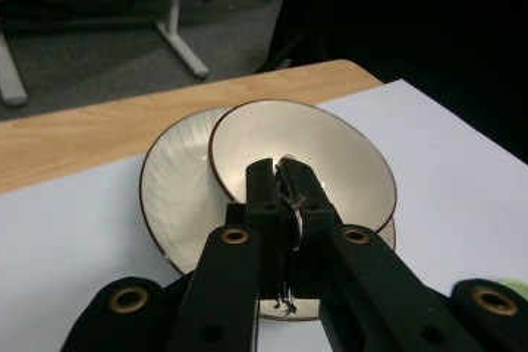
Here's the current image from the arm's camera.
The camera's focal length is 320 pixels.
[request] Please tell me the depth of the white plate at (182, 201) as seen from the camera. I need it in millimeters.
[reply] ~222 mm
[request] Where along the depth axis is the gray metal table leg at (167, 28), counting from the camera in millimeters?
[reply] ~1637 mm
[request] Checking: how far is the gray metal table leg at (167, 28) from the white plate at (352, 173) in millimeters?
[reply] ~1680 mm
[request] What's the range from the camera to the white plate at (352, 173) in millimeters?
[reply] ~218 mm
